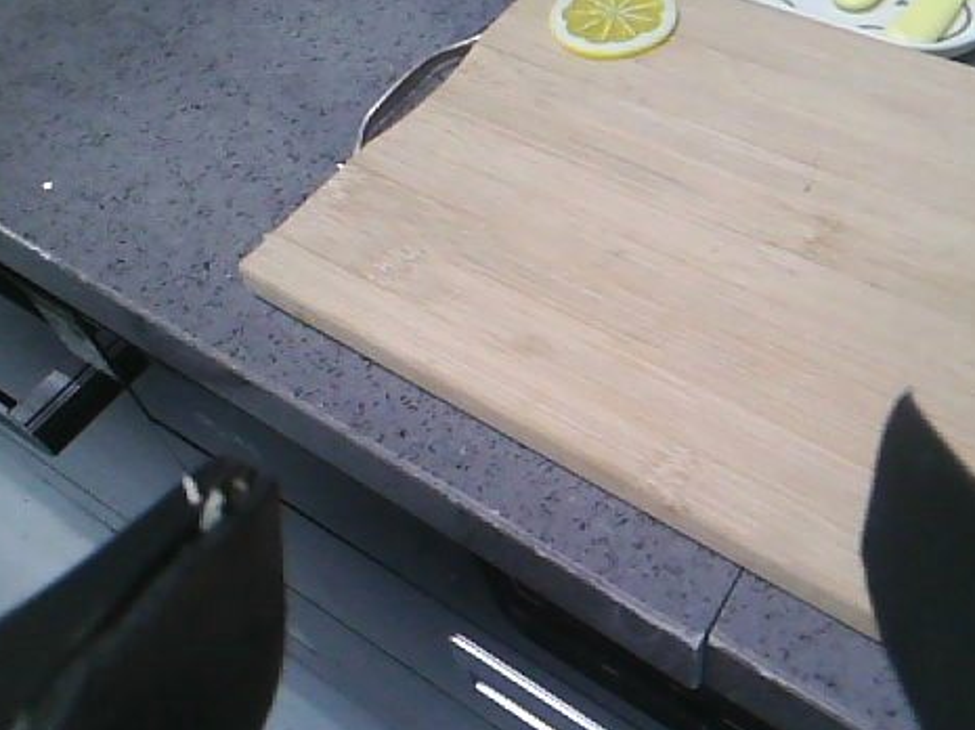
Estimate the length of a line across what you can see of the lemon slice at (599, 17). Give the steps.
True size: about 5.8 cm
Endpoints: (550, 17), (676, 17)
Size in the image = 676 - 550 = 126 px
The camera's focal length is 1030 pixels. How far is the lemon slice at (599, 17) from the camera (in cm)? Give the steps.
Distance = focal length * true size / size in the image = 1030 * 5.8 / 126 = 47.4 cm
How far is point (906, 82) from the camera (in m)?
0.43
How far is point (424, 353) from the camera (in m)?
0.36
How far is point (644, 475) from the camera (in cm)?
32.8
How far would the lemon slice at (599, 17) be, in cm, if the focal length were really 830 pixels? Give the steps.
Distance = focal length * true size / size in the image = 830 * 5.8 / 126 = 38.2 cm
